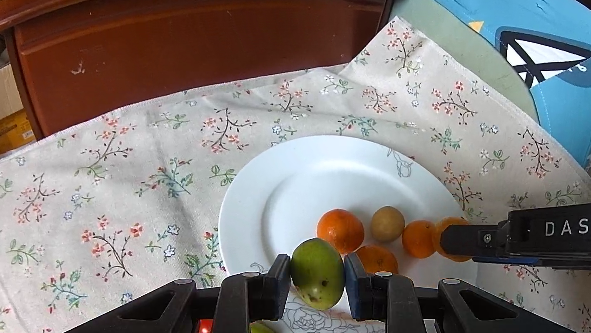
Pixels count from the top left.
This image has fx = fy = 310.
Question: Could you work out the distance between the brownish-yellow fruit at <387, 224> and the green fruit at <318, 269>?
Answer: 9.5 centimetres

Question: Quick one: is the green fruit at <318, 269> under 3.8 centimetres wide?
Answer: yes

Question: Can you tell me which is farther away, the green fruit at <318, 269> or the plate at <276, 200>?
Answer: the plate

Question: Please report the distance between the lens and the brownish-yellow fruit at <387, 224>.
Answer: 22.7 centimetres

